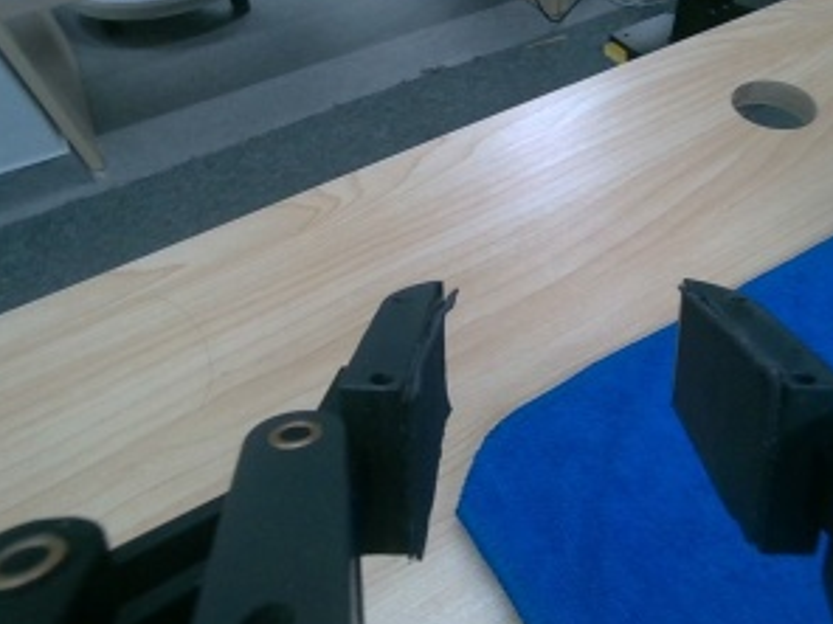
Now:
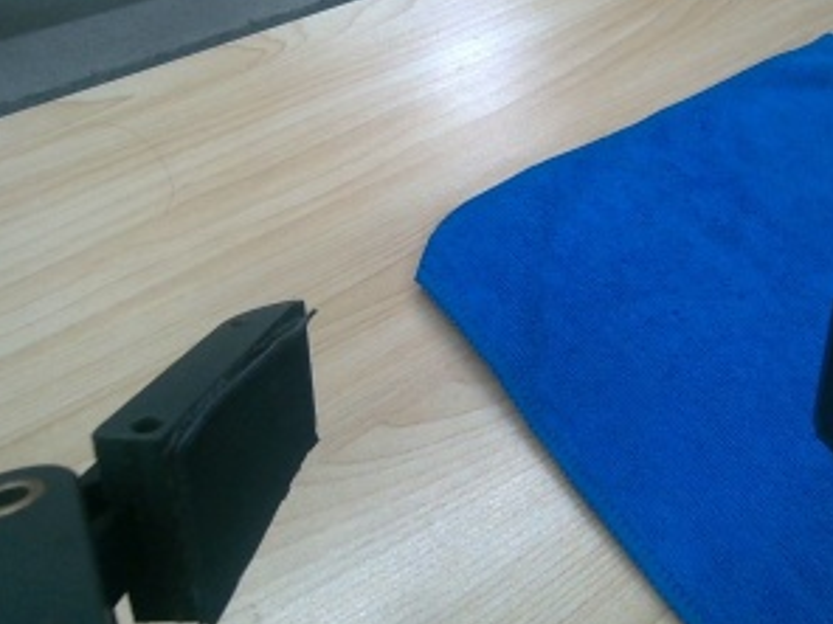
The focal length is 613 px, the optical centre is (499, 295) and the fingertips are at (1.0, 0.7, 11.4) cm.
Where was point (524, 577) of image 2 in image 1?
out of view
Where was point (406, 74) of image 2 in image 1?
[462, 236]
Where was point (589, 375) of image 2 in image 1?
out of view
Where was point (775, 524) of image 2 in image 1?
out of view
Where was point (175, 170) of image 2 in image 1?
[217, 353]
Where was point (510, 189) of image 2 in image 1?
[568, 394]
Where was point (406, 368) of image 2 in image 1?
out of view
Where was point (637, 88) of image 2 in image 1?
[716, 250]
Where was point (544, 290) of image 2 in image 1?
[604, 529]
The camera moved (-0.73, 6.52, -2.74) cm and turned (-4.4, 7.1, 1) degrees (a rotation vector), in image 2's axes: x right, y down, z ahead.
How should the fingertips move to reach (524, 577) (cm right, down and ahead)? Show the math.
Same point in image 1: out of view, so can't triangulate
Depth by eye ≈ 19.0 cm
Right of the camera = (x − centre x) × depth ÷ focal length = (524 − 499) × 19.0 ÷ 613 = 0.8 cm
Down from the camera = (y − centre y) × depth ÷ focal length = (577 − 295) × 19.0 ÷ 613 = 8.7 cm
Offset = (right, down, depth) − fingertips = (0.8, 8.7, 19.0) − (1.0, 0.7, 11.4) = (-0.2, 8.0, 7.6) cm
Would the fingertips close on that exact spot? no
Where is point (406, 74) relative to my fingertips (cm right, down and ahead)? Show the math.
Same point in image 1: (462, 236)
Lens distortion: small
Corrected for the turn = (462, 236) rotated by (4.4, -7.1, -1) degrees = (382, 188)
Disparity in y = 188 − 74 = 114 px
Pixels from centre = 188 − 295 = -107 px
Depth = (focal length × move down − pixels from centre × move ahead) ÷ disparity = (613 × 6.52 − (-107) × (-2.74)) ÷ 114 = (3996.76 − 293.18) ÷ 114 = 3703.58 ÷ 114 = 32.5 cm
Right of the camera = (x − centre x) × depth ÷ focal length = (406 − 499) × 32.5 ÷ 613 = -4.9 cm
Down from the camera = (y − centre y) × depth ÷ focal length = (74 − 295) × 32.5 ÷ 613 = -11.7 cm
Offset = (right, down, depth) − fingertips = (-4.9, -11.7, 32.5) − (1.0, 0.7, 11.4) = (-5.9, -12.4, 21.1) cm
Would the fingertips close on that exact spot? no
